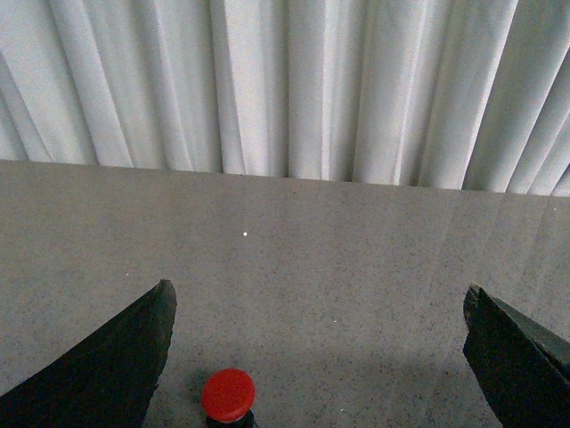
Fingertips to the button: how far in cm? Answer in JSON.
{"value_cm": 18.3}
